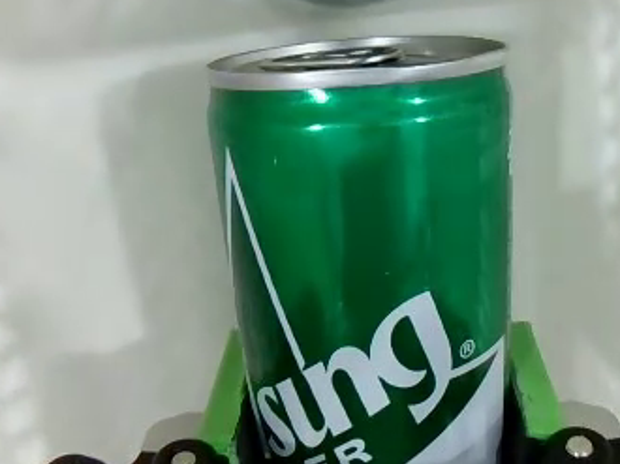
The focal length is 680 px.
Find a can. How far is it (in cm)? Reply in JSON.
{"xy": [361, 149], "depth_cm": 9.4}
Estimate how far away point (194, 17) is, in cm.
15.2
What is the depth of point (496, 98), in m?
0.104
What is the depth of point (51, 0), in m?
0.144
